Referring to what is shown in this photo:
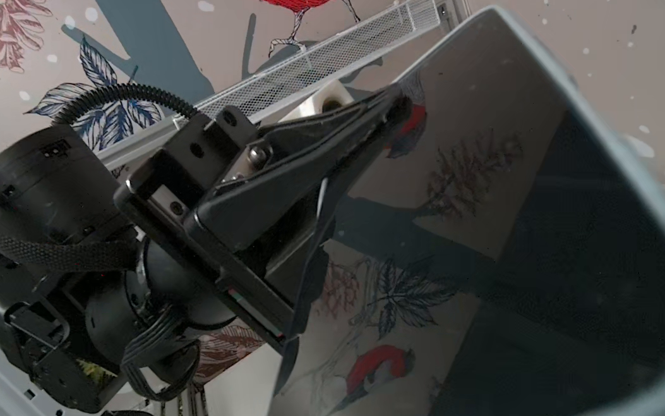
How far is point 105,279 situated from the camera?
22.9cm

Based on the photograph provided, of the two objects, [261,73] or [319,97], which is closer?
[319,97]

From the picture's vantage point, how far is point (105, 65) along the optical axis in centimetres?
65.3

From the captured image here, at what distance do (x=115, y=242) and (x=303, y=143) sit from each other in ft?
0.370

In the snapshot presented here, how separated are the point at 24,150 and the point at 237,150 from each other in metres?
0.109

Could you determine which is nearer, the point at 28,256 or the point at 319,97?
the point at 28,256

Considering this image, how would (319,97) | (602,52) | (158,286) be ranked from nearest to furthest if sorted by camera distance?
(158,286)
(319,97)
(602,52)

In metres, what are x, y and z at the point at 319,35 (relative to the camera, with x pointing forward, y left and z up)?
(0.761, 0.022, 0.277)

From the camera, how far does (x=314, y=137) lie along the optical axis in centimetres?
17.6

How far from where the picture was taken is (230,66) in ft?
2.351

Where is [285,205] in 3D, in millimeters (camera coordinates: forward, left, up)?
(153, 17, 0)

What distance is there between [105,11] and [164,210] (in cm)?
61.3

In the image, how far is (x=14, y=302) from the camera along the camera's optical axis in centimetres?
26.0

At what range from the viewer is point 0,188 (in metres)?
0.205

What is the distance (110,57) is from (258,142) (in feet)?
1.929

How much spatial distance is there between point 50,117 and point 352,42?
472 mm

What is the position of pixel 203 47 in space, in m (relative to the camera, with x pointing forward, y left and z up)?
(0.699, 0.205, 0.237)

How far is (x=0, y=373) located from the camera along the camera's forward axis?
35.6 cm

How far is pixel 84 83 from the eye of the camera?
0.647 metres

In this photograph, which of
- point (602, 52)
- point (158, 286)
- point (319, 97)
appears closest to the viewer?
point (158, 286)

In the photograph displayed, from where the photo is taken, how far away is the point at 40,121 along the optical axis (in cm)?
63.1

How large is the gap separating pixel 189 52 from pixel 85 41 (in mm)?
145

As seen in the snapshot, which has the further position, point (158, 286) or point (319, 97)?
point (319, 97)
